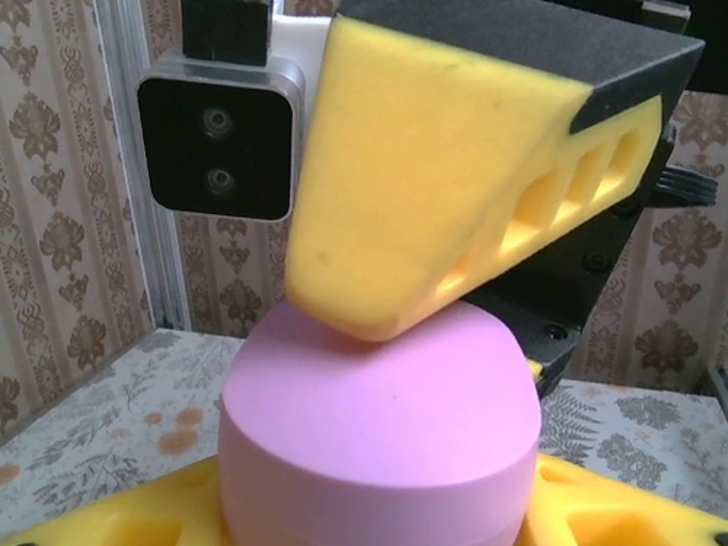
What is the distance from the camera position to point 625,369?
69.2 cm

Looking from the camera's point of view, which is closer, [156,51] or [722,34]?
[722,34]

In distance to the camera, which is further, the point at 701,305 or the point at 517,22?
the point at 701,305

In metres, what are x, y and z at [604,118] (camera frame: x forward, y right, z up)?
(0.069, 0.030, 0.019)

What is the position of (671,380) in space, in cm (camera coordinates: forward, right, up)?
(68.1, 37.2, -13.0)

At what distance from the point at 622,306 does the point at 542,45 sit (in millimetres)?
663

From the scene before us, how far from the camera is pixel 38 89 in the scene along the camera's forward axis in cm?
62.5

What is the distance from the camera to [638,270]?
64.5 cm

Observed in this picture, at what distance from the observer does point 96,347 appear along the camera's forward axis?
74.4 centimetres

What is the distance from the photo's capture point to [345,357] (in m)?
0.068

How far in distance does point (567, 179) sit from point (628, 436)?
563 mm

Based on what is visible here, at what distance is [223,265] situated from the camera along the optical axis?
81.7 cm

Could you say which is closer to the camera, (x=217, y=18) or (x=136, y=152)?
(x=217, y=18)

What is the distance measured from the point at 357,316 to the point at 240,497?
0.023m

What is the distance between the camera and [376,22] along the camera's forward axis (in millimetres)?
68

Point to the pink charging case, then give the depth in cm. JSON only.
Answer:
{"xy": [380, 444], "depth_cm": 5.6}

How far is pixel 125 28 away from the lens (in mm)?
700
